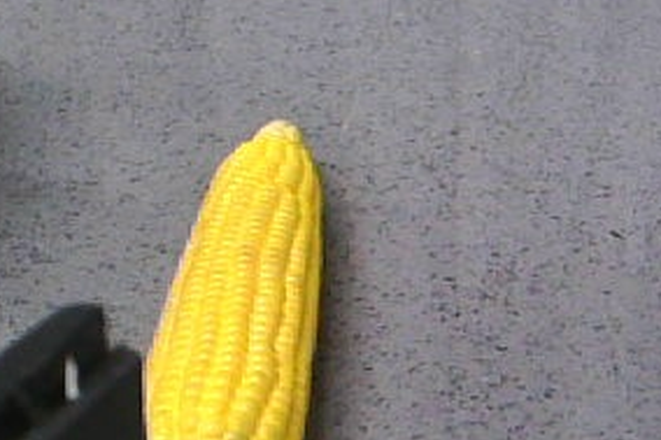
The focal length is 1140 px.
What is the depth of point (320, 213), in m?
0.425
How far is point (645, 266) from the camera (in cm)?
44.4
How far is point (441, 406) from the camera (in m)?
0.382
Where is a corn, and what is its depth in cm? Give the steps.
Position in the image: (233, 345)
Edges: (161, 321), (312, 338)
Apparent size = sqrt((312 - 161)^2 + (338 - 321)^2) = 152 px
True size ≈ 4.6 cm
Depth = focal length * true size / apparent size = 1140 * 4.6 / 152 = 34.5 cm
